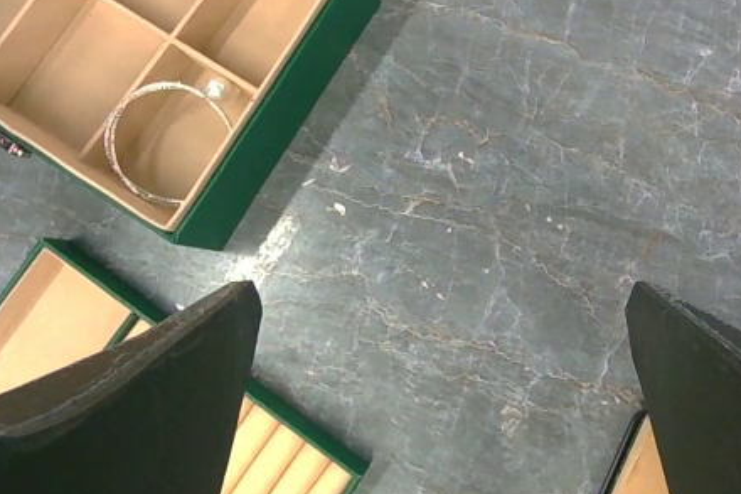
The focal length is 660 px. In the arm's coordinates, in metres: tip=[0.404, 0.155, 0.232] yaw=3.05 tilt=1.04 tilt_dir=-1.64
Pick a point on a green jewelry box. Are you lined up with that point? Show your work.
Green jewelry box: at (288, 96)
Going straight down, the gripper lands at: (458, 313)
Error right in the picture ≈ -0.086 m
Error up in the picture ≈ 0.111 m
Picture right, in the arm's axes = (cos(yaw), sin(yaw)) = (cos(3.05), sin(3.05)) = (-0.996, 0.091)
Picture up, in the arm's axes = (-sin(yaw), cos(yaw)) = (-0.091, -0.996)
Move = error right × picture right + error up × picture up = -0.086 × (-0.996, 0.091) + 0.111 × (-0.091, -0.996) = (0.076, -0.118) m
Target = tip + move = (0.404, 0.155) + (0.076, -0.118) = (0.480, 0.037) m
Distance to move = √(0.076² + (-0.118)²) = 0.140 m
Lined up (within 0.02 m)? 0.140 ≥ 0.02, so no
